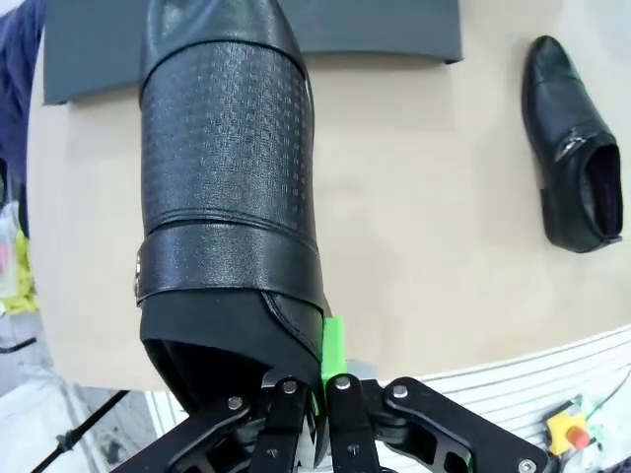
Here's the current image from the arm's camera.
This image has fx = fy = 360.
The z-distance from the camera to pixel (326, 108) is 368 millimeters.
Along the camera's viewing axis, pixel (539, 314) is 390 millimeters out.
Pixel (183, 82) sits 115 millimeters from the camera.
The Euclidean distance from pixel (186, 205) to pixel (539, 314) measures 443 millimeters.
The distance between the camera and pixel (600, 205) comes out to 312 millimeters.
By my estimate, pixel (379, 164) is 373 millimeters from the camera.
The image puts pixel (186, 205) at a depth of 108 millimeters.
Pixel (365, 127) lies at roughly 370 millimeters from the camera.
